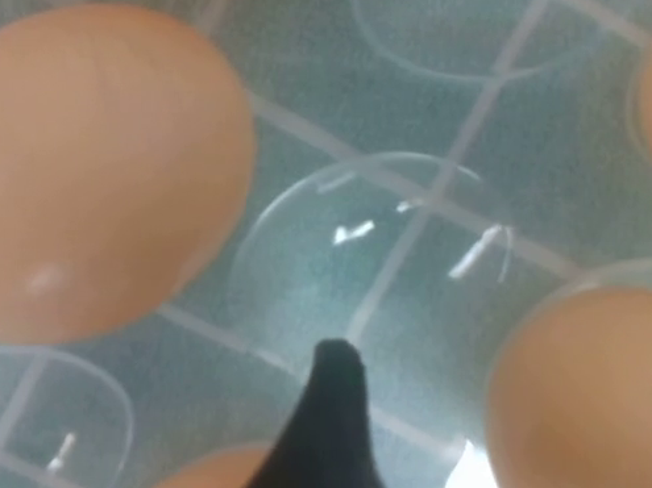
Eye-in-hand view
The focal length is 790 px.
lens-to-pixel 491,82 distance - 6 inches
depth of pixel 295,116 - 6 inches
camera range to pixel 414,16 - 6 inches
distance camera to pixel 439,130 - 6 inches
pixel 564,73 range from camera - 6 inches
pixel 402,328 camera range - 6 inches
